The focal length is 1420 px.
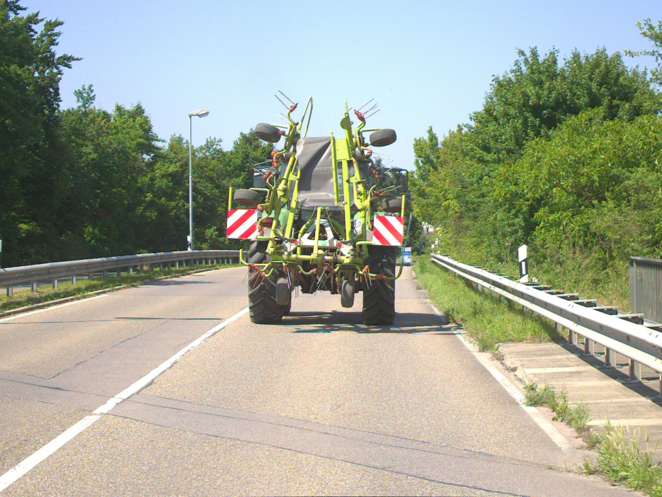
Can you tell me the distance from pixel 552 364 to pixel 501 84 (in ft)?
90.1

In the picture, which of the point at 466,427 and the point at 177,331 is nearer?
the point at 466,427

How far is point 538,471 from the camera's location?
29.5ft

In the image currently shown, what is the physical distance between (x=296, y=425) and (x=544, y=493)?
3158 mm

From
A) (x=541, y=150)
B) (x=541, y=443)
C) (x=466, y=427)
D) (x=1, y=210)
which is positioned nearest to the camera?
(x=541, y=443)

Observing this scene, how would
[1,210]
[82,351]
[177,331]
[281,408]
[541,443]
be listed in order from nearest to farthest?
1. [541,443]
2. [281,408]
3. [82,351]
4. [177,331]
5. [1,210]

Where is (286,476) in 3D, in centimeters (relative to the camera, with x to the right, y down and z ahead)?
(-27, 139, 867)

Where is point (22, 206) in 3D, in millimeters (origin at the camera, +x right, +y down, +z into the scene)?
(-10356, -1400, 47703)

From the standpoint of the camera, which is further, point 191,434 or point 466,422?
point 466,422

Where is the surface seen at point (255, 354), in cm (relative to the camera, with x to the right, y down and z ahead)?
(-91, 126, 1702)

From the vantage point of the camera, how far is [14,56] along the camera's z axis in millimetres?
36405

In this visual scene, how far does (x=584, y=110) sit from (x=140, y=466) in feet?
106

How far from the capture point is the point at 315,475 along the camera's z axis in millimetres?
8834

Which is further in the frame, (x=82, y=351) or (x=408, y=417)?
(x=82, y=351)

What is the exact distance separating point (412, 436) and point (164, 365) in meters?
5.56

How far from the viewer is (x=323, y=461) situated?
924 centimetres

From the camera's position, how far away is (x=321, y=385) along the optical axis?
13892 millimetres

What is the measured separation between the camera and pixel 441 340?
63.6 ft

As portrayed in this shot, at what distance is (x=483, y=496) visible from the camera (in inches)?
322

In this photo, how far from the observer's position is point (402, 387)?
13.7 m

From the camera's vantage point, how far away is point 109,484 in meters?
8.40

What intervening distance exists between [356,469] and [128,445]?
187 centimetres

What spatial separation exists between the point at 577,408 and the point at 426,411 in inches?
55.0
